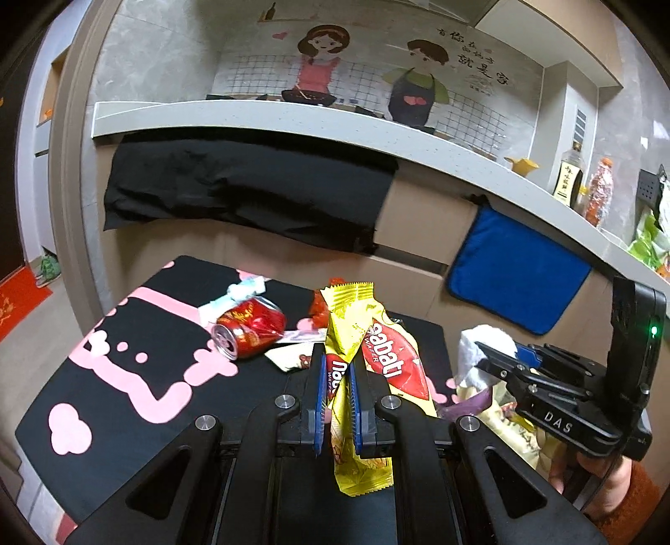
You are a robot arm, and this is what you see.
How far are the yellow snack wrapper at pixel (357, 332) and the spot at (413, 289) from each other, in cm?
38.7 cm

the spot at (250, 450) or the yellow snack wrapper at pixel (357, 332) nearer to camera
the spot at (250, 450)

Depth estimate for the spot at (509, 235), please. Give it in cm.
40.2 cm

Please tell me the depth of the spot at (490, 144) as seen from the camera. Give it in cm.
77.7 cm

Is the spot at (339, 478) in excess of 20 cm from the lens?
no

